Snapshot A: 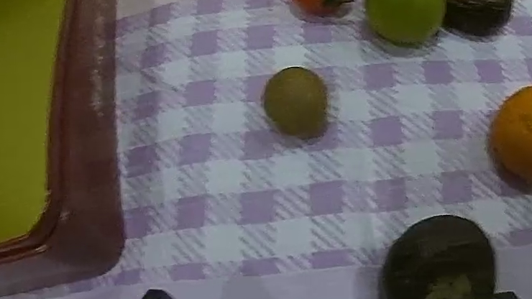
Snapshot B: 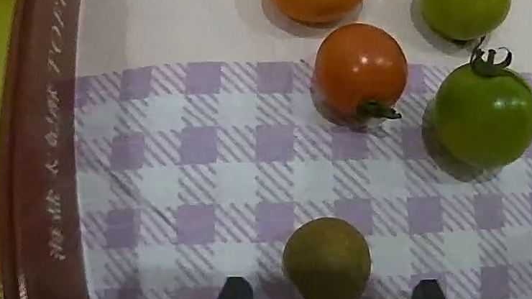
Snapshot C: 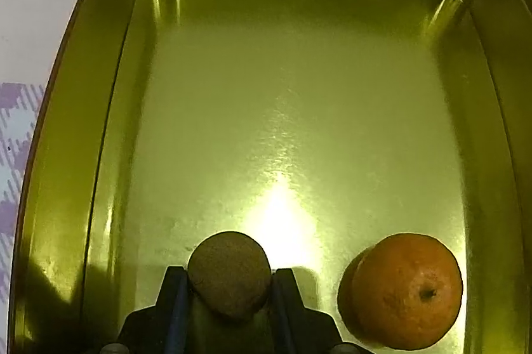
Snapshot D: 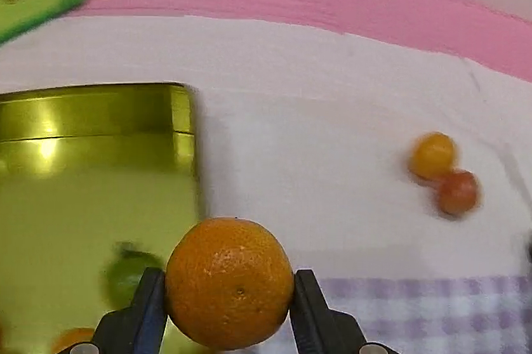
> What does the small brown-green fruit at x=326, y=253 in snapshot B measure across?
The small brown-green fruit at x=326, y=253 in snapshot B measures 2.7cm across.
